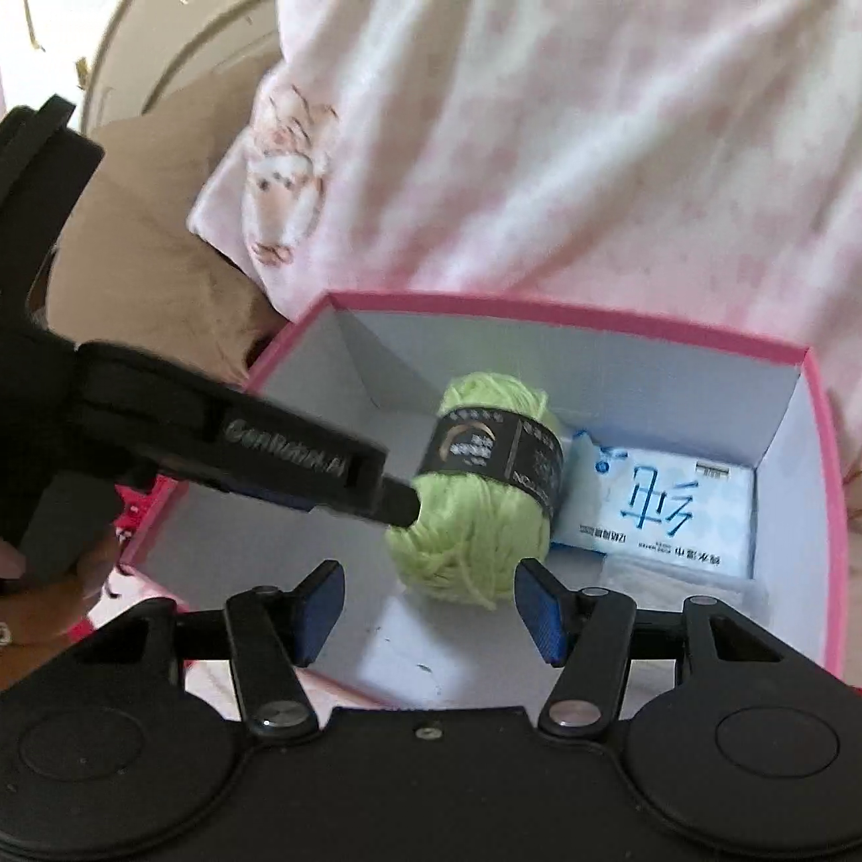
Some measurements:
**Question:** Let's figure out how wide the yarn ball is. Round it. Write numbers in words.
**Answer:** Seven centimetres

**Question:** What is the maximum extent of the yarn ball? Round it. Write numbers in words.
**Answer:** Twelve centimetres

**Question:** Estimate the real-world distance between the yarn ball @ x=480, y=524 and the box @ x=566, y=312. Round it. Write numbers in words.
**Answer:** Eleven centimetres

